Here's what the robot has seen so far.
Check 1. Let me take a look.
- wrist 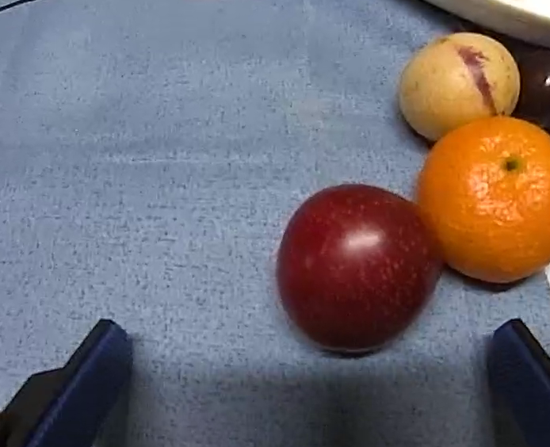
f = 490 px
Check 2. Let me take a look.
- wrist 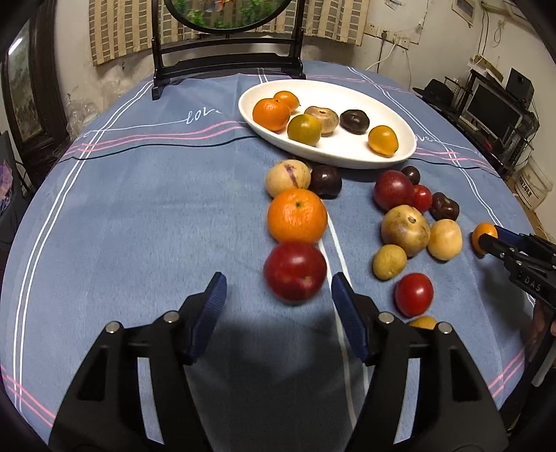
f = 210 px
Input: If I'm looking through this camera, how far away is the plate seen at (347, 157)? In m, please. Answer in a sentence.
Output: It's roughly 0.187 metres from the lens.
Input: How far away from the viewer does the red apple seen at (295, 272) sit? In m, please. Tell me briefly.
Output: Estimated at 0.116 metres.
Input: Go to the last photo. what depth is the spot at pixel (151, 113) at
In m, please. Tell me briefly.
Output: Looks like 0.292 metres.
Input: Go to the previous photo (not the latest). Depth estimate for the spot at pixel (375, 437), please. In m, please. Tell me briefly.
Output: 0.108 metres from the camera.
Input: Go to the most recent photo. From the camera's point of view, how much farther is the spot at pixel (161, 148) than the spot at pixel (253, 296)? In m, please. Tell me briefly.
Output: Estimated 0.088 metres.
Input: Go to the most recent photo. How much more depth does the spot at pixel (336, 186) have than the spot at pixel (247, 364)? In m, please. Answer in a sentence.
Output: The spot at pixel (336, 186) is farther by 0.081 metres.
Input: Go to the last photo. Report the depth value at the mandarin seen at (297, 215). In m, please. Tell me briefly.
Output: Maybe 0.144 metres.
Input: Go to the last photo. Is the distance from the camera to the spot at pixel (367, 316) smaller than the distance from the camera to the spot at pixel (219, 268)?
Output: Yes.
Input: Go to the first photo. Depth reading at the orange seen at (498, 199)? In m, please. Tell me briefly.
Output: 0.107 metres.
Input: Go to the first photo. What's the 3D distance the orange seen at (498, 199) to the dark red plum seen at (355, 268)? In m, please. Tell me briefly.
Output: Close to 0.041 metres.
